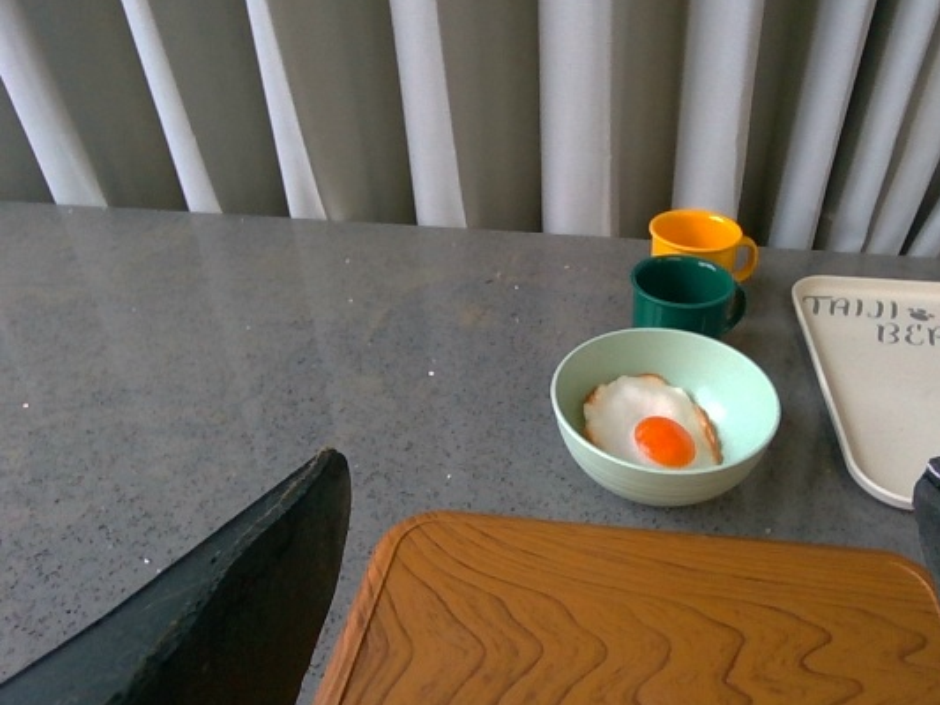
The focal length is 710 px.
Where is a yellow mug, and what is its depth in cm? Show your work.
Pixel: (699, 233)
Edges: (651, 224), (758, 256)
Apparent size = √((758 - 651)² + (256 - 224)²) = 112 px
Actual size ≈ 9.9 cm
Distance from the camera = focal length · actual size / apparent size = 710 · 9.9 / 112 = 62.8 cm
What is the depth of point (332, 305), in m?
0.591
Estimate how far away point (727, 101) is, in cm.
60.9
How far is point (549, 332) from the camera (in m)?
0.560
